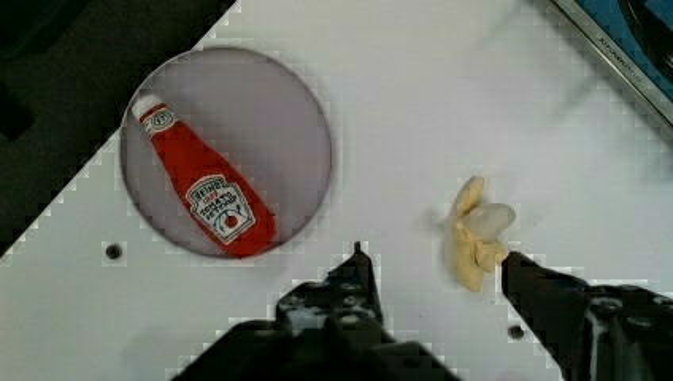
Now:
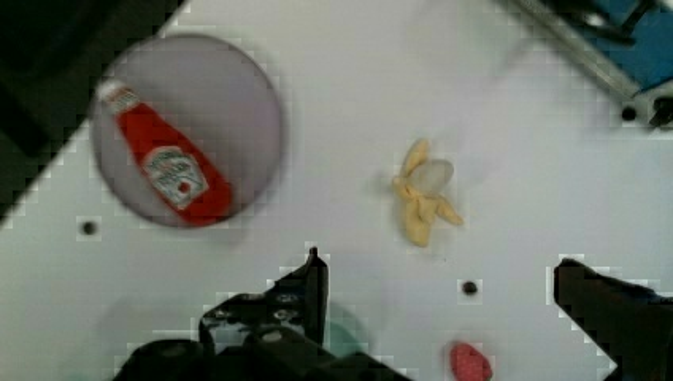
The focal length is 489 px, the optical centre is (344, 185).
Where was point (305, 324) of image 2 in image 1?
on the gripper
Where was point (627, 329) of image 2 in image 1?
on the gripper
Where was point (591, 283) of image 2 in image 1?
on the gripper
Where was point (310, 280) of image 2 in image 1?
on the gripper
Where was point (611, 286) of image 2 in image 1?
on the gripper
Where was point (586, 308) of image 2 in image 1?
on the gripper
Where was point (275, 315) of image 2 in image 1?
on the gripper
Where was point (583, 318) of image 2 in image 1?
on the gripper
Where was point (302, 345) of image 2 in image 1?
on the gripper
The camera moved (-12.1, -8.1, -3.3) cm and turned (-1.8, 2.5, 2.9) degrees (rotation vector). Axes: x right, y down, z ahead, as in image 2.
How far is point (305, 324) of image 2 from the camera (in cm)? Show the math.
In image 1: it moves with the camera, so can't triangulate
Depth ≈ 11.3 cm
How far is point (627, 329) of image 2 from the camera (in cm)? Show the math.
In image 1: it moves with the camera, so can't triangulate
Depth ≈ 13.0 cm
